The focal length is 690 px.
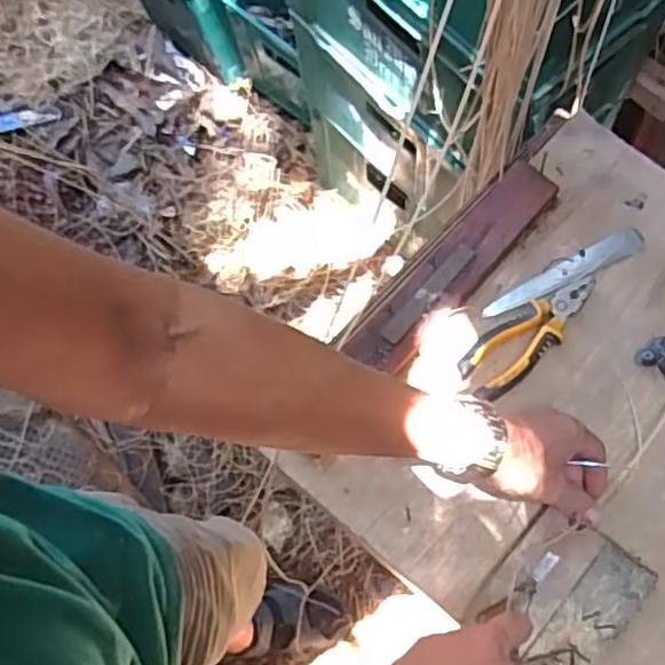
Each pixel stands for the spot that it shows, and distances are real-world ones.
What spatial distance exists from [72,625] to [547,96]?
74.5 cm

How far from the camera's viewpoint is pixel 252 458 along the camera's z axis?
52.93 inches

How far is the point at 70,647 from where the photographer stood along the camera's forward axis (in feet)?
1.19

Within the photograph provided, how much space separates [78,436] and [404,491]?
0.82 metres

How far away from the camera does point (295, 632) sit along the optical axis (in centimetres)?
114.9

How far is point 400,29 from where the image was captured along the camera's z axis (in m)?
0.96

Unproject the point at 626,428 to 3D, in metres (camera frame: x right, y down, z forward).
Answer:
(0.266, 0.087, 0.579)

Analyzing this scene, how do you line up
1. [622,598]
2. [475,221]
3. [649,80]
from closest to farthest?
1. [622,598]
2. [475,221]
3. [649,80]

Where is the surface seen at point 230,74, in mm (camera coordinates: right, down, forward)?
(-204, -555, 1656)

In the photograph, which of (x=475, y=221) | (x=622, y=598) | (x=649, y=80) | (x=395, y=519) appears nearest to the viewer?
(x=622, y=598)

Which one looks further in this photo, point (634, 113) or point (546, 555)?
point (634, 113)

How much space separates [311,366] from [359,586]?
90.7cm

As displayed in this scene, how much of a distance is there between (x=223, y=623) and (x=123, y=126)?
131.2 cm

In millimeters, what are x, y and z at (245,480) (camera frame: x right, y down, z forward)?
(-155, 287, 1330)

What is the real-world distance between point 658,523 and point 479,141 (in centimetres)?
43.6

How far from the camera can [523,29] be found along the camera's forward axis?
1.865 feet

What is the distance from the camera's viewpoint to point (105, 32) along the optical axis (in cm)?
175.8

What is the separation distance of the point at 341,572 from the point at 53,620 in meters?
0.93

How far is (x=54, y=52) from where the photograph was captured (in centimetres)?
175.3

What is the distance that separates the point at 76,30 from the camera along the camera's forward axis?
69.90 inches

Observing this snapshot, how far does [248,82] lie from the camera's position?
1.65 metres

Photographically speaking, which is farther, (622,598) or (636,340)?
(636,340)

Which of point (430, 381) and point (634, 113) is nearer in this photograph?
point (430, 381)
